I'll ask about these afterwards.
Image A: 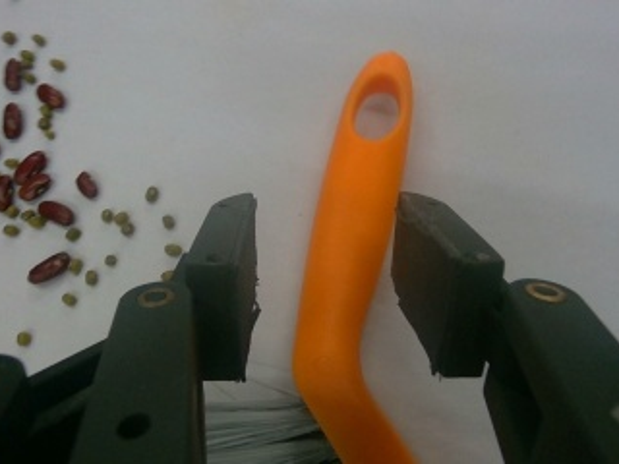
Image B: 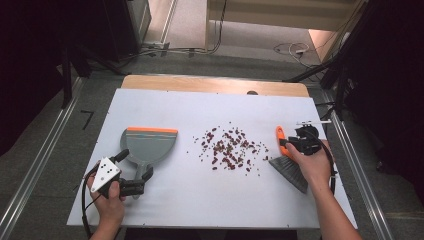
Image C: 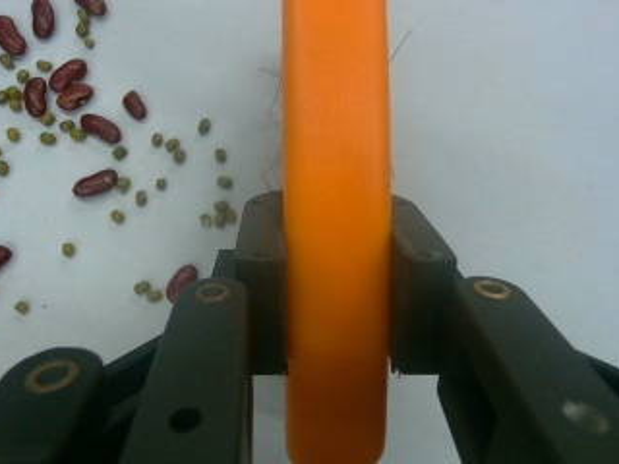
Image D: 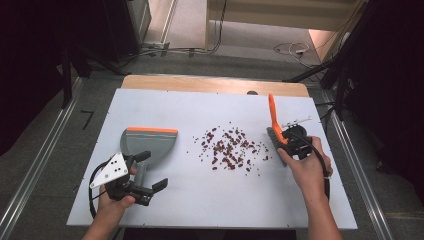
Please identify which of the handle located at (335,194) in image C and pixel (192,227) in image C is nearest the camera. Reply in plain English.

The handle located at (335,194) in image C, by the look of it.

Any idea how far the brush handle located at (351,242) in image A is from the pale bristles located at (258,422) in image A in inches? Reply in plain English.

Around 2.5 inches, point to point.

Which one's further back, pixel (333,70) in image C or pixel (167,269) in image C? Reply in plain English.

I think pixel (167,269) in image C.

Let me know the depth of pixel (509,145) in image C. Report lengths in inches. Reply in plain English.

7.3 inches from the camera.

